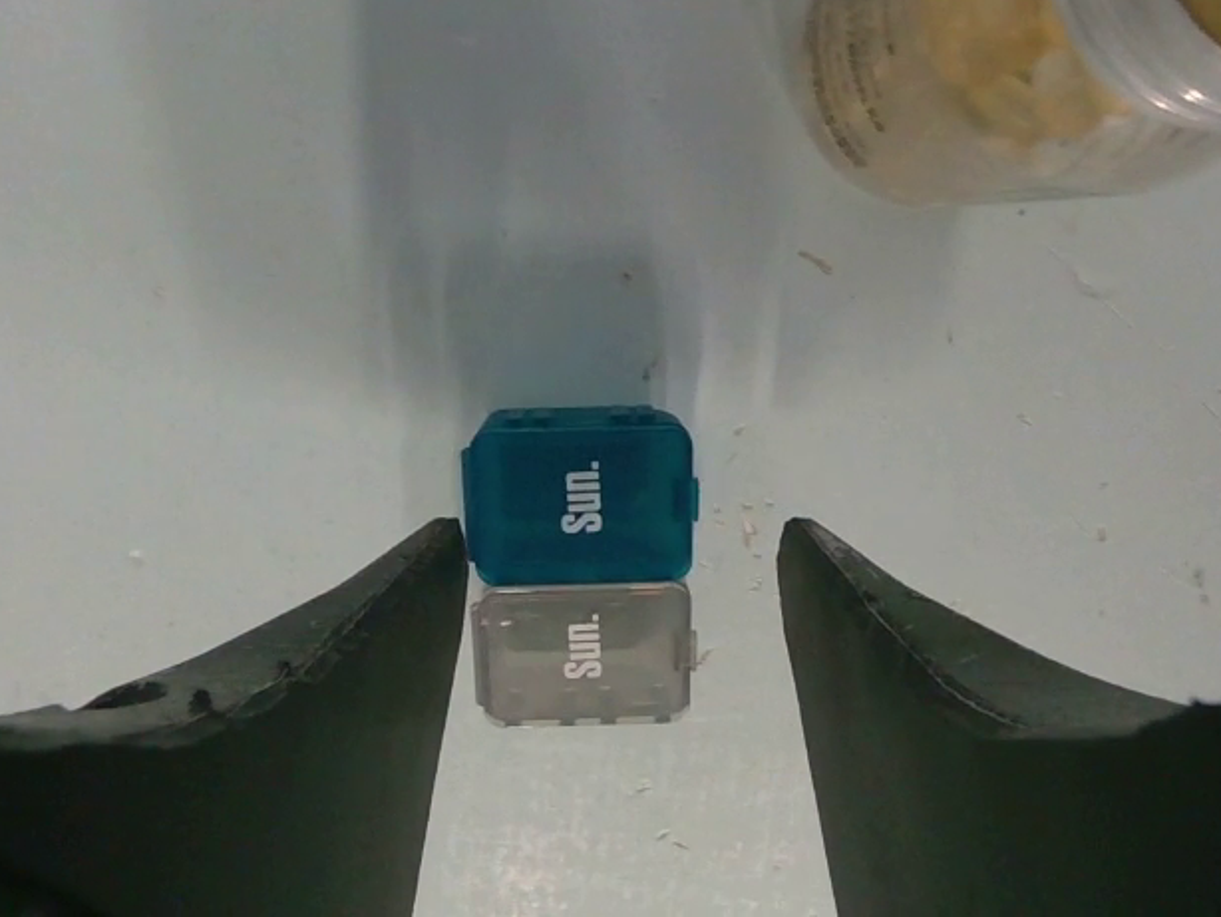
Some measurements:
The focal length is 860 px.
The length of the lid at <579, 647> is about 4.0 cm.
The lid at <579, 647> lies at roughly 15.6 cm from the camera.
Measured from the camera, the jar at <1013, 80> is 9.1 cm away.
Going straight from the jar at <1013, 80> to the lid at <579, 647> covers 11.2 cm.
